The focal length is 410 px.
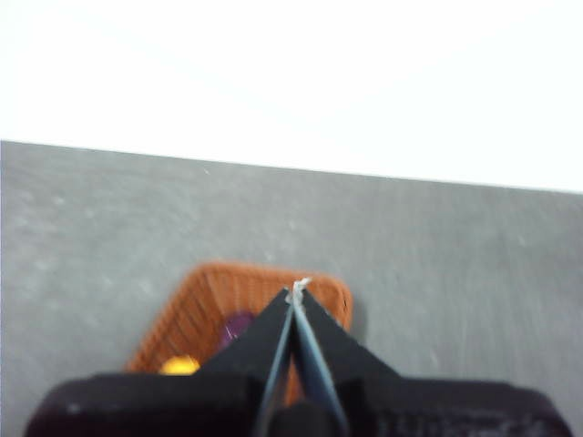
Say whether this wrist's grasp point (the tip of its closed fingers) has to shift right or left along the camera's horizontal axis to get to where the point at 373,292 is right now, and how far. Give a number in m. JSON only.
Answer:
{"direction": "right", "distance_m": 0.098}

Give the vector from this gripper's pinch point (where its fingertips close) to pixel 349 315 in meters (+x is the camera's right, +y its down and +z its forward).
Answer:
(0.053, 0.078, 0.299)

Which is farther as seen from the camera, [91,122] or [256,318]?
[91,122]

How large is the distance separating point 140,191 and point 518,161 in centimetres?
67.2

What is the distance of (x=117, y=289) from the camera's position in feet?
1.80

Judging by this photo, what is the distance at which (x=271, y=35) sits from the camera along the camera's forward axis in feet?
2.21

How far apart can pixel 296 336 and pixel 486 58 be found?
65.3cm

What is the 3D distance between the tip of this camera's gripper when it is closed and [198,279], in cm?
37.0

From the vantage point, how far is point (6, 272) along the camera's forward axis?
569 millimetres

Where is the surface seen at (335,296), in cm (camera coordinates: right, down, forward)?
(4.1, 8.9, 45.9)

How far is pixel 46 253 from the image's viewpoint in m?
0.60

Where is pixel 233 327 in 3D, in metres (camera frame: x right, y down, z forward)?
(-0.069, 0.116, 0.433)

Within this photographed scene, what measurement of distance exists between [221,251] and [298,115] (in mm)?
296

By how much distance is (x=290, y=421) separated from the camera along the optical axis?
7.7cm

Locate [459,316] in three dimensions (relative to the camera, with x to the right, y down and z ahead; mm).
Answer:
(199, 123, 512)

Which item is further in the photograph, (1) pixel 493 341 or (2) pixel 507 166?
(2) pixel 507 166

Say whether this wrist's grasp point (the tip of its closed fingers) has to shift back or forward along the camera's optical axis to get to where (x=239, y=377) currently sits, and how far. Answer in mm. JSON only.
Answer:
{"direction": "back", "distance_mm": 74}

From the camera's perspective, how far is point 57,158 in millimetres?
831

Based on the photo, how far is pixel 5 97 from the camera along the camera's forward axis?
32.69 inches

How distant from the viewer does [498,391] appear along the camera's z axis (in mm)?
57

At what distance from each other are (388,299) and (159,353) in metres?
0.28

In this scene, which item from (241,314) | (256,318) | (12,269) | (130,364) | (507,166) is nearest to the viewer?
(256,318)

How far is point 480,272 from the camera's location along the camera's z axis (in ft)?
1.88

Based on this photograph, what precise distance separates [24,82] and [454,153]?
831 mm

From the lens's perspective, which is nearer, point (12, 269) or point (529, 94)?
point (12, 269)

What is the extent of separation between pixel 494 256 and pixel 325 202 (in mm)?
275

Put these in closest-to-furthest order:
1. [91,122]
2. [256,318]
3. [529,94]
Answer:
[256,318] → [529,94] → [91,122]
